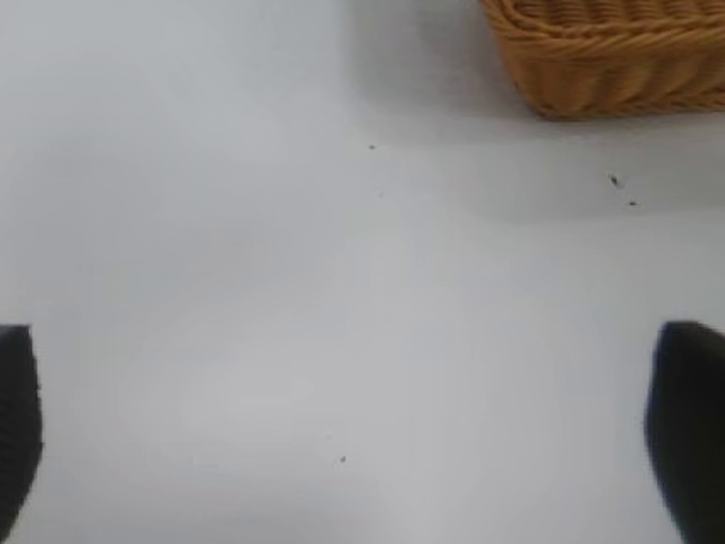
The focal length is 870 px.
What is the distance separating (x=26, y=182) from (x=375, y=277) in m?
0.179

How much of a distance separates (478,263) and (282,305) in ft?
0.295

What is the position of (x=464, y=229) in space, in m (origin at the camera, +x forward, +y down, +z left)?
(0.405, -0.020, -0.047)

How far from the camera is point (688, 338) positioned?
4.46 inches

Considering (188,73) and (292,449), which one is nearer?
(292,449)

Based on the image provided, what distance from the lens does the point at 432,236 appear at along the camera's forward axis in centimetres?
40.3

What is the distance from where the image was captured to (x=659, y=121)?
1.439ft

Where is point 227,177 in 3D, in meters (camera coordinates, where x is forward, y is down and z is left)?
(0.426, -0.046, 0.066)

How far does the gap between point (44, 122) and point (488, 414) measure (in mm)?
269

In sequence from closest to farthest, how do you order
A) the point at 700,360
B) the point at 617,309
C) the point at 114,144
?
the point at 700,360 → the point at 617,309 → the point at 114,144

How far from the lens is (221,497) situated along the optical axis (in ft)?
1.114

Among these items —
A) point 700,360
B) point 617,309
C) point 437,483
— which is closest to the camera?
point 700,360

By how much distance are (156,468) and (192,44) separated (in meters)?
0.243

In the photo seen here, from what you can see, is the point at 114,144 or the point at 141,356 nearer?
the point at 141,356

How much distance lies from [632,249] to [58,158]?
280mm

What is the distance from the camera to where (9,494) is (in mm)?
117

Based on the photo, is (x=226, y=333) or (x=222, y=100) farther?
(x=222, y=100)

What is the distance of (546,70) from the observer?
0.386m

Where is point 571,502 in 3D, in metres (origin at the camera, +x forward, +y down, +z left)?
(0.339, 0.086, -0.079)

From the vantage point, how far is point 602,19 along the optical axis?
463 mm

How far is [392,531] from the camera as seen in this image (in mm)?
333

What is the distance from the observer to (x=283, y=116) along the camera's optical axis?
1.470 feet

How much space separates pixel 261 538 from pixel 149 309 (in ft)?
0.367
